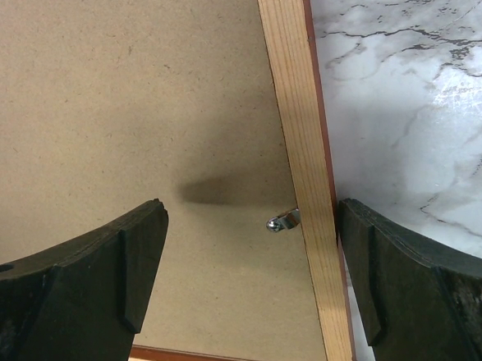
Input: How far from the tips of my gripper is the metal clip near (287, 221), in inches? Digits only.
Output: 0.8
